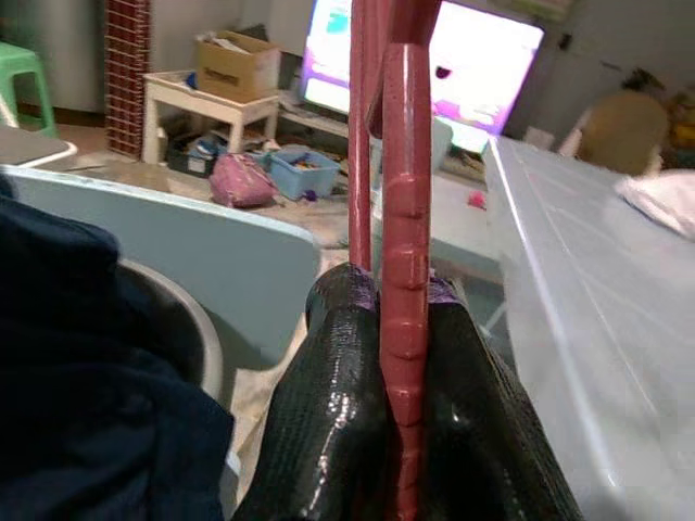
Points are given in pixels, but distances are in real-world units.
Between point (277, 228) and point (230, 301), the distance is 10 cm.
Comparing point (131, 500) with point (359, 183), the object at greater depth is point (131, 500).
Along the viewing axis, point (513, 236) lies beyond point (624, 340) by 17 cm.
The z-distance from the camera to point (277, 228) is 44 cm.
